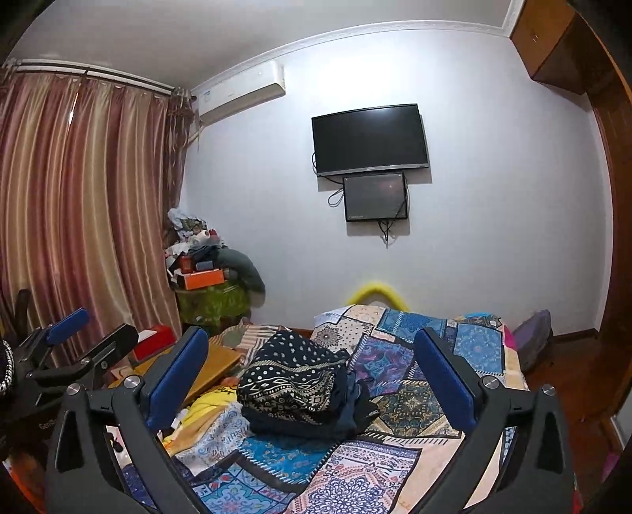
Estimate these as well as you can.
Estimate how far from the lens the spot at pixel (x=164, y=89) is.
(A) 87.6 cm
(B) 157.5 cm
(B) 157.5 cm
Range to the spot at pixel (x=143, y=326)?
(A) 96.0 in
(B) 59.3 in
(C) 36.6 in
(B) 59.3 in
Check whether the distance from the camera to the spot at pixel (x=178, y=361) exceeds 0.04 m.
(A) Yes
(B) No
(A) Yes
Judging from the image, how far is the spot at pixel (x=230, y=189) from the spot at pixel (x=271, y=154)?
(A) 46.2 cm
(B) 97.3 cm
(A) 46.2 cm
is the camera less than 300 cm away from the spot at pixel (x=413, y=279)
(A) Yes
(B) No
(A) Yes
